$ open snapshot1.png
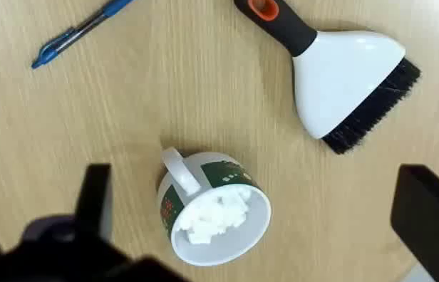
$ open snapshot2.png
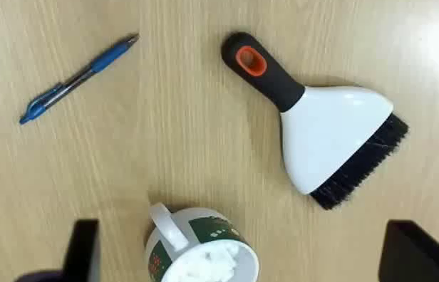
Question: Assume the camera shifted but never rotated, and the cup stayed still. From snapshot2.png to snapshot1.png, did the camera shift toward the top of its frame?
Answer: No.

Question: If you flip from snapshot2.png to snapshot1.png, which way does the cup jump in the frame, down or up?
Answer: Up.

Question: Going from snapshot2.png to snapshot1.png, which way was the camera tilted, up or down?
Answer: Down.

